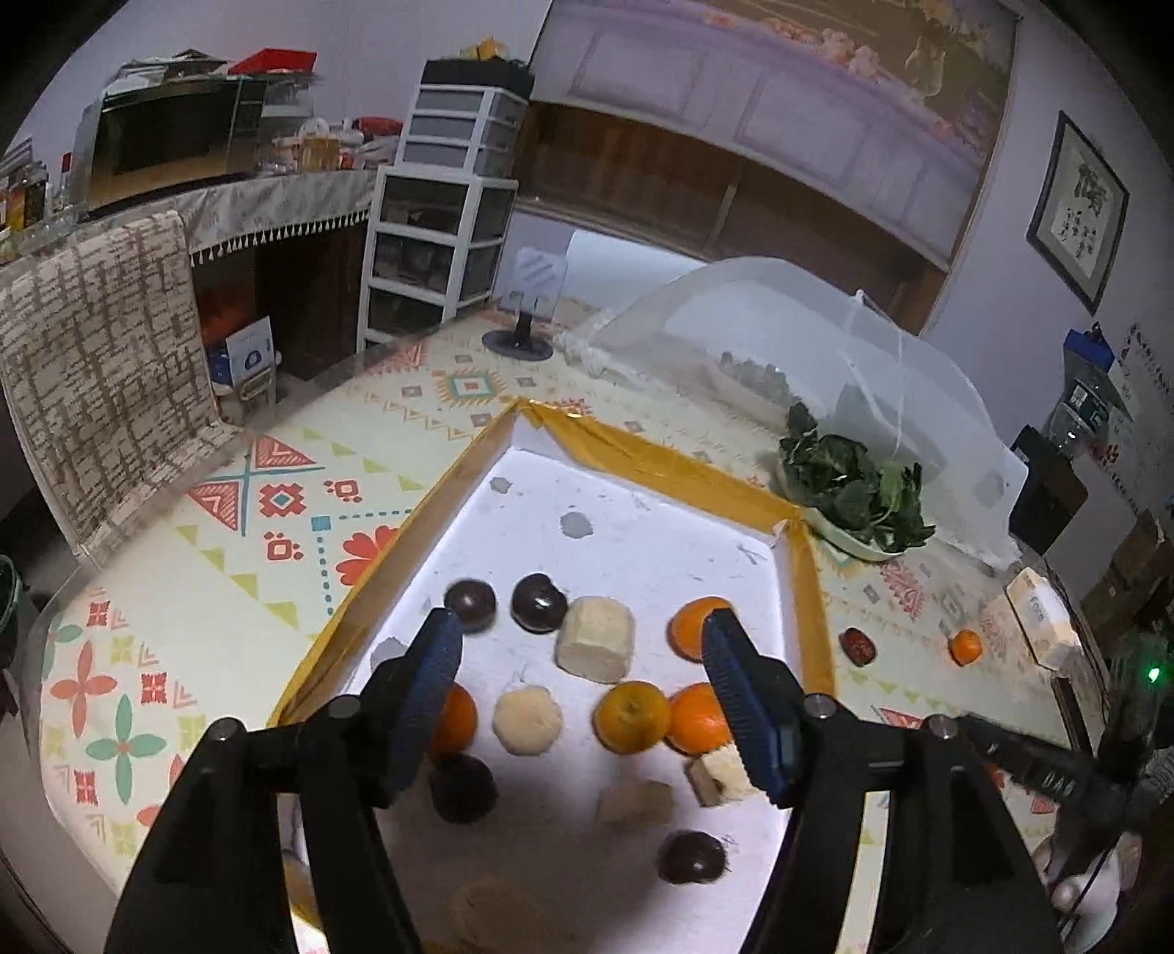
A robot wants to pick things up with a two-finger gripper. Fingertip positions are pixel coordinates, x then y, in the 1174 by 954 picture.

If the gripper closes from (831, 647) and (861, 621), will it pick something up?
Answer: No

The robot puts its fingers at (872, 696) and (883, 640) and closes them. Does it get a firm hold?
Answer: No

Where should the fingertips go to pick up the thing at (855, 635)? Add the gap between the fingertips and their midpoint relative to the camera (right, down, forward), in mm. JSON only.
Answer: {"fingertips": [[839, 658], [869, 633]], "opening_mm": 52, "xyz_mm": [195, 105, 268]}

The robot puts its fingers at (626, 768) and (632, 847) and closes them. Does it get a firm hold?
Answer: Yes

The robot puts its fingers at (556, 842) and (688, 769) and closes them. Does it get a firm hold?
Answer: No

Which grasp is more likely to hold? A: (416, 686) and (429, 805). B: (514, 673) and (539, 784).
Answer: B

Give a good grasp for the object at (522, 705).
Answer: [[514, 664], [536, 795]]

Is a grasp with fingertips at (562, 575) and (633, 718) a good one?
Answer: No

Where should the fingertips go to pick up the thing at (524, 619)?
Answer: [[489, 636], [642, 631]]

